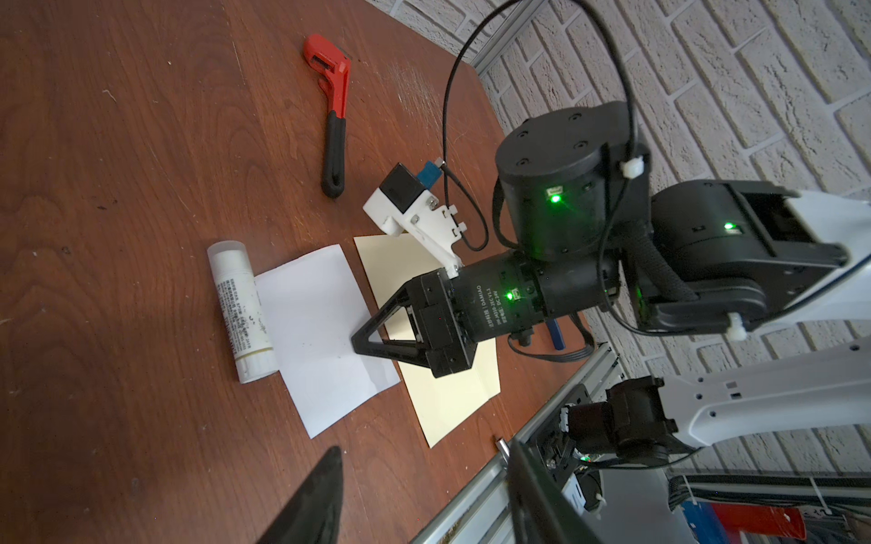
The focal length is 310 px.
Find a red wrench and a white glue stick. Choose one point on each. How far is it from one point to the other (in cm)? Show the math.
Red wrench: pixel (322, 53), depth ≈ 38.2 cm
White glue stick: pixel (228, 255), depth ≈ 22.6 cm
Offset in the image plane ≈ 25.0 cm
Depth offset = 38.2 - 22.6 = 15.6 cm
Distance = sqrt(offset in the image plane^2 + depth offset^2) = sqrt(25.0^2 + 15.6^2) = 29.5 cm
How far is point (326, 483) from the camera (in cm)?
7.7
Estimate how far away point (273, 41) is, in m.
0.365
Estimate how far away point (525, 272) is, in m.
0.215
